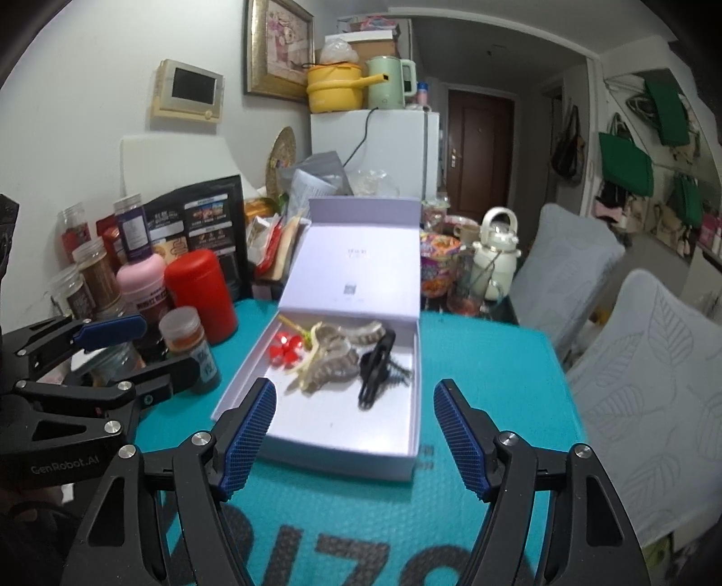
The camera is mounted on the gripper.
From the viewpoint of this photo, the spot at 536,178 is two thousand three hundred ninety-three millimetres away.
In the real scene, the spot at 416,159 and the spot at 536,178 are separated by two thousand four hundred ninety-eight millimetres, point to point.
In camera coordinates, the spot at 569,194 has a depth of one thousand five hundred sixteen millimetres.
Measured from the camera, the spot at 425,538 is one hundred ninety-three millimetres away.
